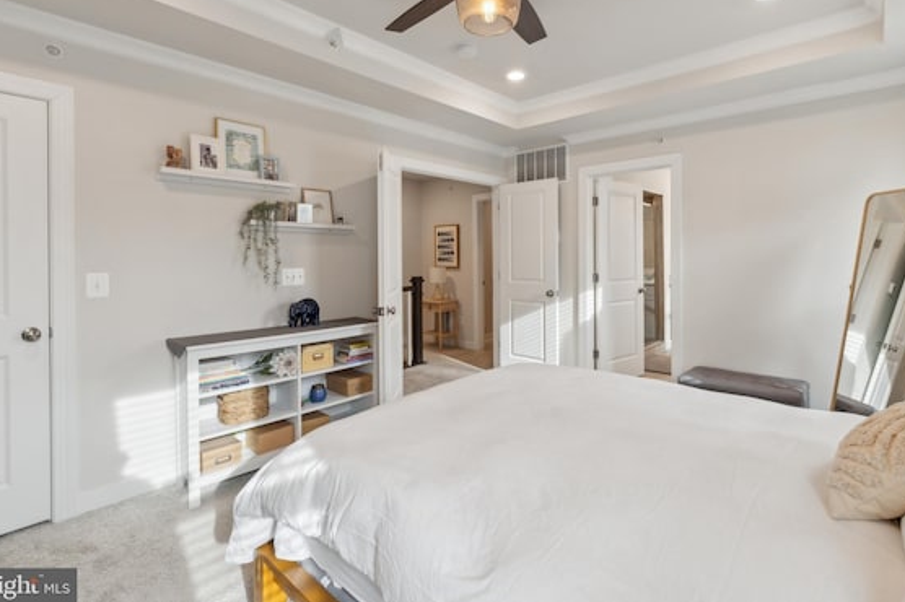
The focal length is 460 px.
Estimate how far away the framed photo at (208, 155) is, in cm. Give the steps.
Endpoints: (205, 135), (205, 171)
Physical span ≈ 21.4 cm
Span in pixels = 171 - 135 = 36 px
Depth = focal length * physical span / span in pixels = 460 * 21.4 / 36 = 273.4 cm
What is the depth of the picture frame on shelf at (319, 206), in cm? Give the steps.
Endpoints: (317, 188), (317, 223)
Physical span ≈ 25.6 cm
Span in pixels = 223 - 188 = 35 px
Depth = focal length * physical span / span in pixels = 460 * 25.6 / 35 = 336.5 cm
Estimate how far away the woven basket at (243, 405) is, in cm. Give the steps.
Endpoints: (217, 412), (269, 401)
Physical span ≈ 31.2 cm
Span in pixels = sqrt((269 - 217)^2 + (412 - 401)^2) = 53 px
Depth = focal length * physical span / span in pixels = 460 * 31.2 / 53 = 270.8 cm
